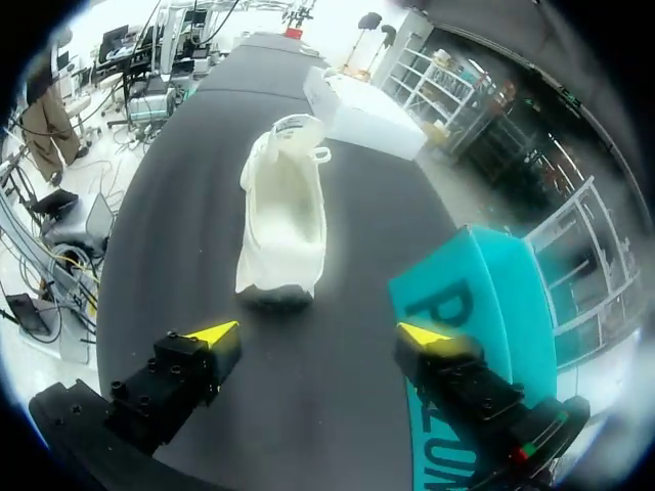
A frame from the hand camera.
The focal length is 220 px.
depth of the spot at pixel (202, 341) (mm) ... 74
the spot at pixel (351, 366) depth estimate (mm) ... 232
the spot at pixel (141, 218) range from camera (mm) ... 224
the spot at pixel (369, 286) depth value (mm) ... 299
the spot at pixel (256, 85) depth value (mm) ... 545
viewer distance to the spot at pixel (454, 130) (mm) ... 2573
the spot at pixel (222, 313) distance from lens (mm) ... 214
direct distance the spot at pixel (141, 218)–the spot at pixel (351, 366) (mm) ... 342
